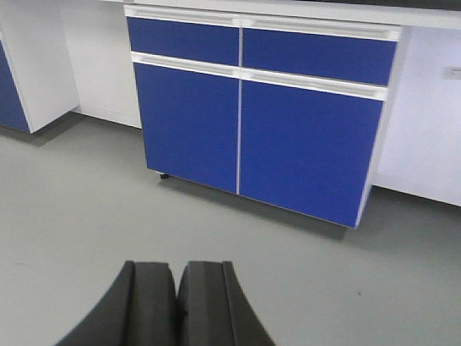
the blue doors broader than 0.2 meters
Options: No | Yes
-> Yes
